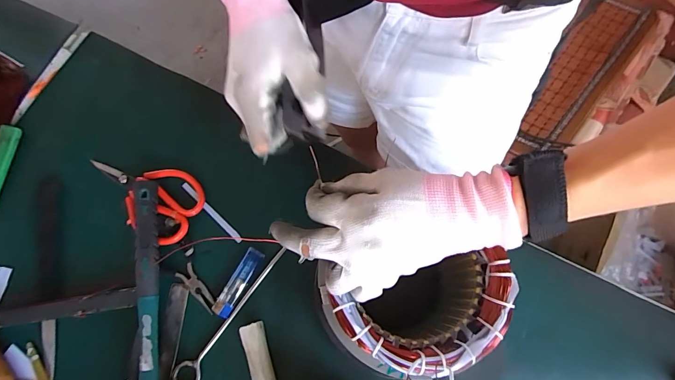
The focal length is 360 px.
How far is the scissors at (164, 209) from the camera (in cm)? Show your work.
Opposite edges: (90, 161), (188, 226)
Actual size across the view ≈ 14.9 cm
Apparent size = √((188 − 90)² + (226 − 161)²) = 118 px
Distance from the camera = focal length × actual size / apparent size = 360 × 14.9 / 118 = 45.5 cm
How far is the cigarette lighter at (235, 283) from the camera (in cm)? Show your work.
Opposite edges: (257, 250), (217, 316)
Actual size across the view ≈ 9.2 cm
Apparent size = √((257 − 217)² + (316 − 250)²) = 77 px
Distance from the camera = focal length × actual size / apparent size = 360 × 9.2 / 77 = 43.0 cm
